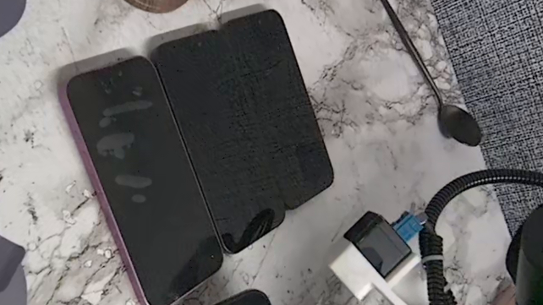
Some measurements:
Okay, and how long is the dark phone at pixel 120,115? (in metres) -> About 0.144 m, I think.
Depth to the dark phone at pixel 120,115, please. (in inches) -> Looks like 14.1 in.
